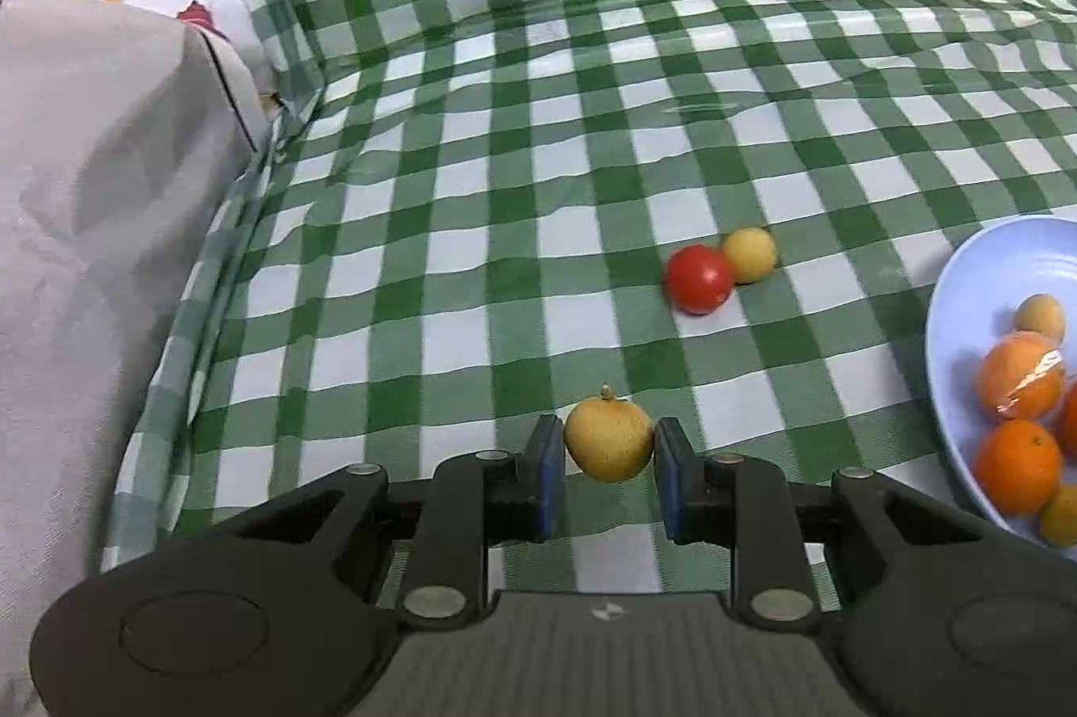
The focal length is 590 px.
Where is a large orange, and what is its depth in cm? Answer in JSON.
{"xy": [1017, 461], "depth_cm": 17.8}
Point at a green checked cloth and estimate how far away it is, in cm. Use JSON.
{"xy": [577, 18], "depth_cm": 47.0}
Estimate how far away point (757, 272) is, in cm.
28.7
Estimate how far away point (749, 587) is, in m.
0.063
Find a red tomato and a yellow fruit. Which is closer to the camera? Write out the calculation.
Red tomato: pixel (700, 276), depth ≈ 27.5 cm
Yellow fruit: pixel (608, 432), depth ≈ 14.8 cm
Depths: 14.8 < 27.5
Closer to the camera: yellow fruit
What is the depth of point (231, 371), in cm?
27.7
